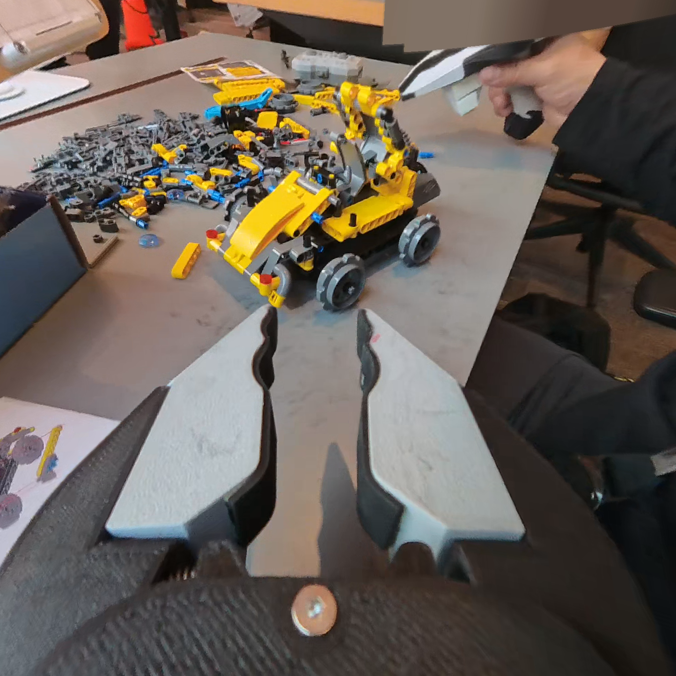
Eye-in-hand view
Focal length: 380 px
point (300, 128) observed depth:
45cm
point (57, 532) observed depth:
6cm
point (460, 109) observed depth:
42cm
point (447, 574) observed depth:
6cm
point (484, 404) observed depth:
9cm
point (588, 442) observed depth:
26cm
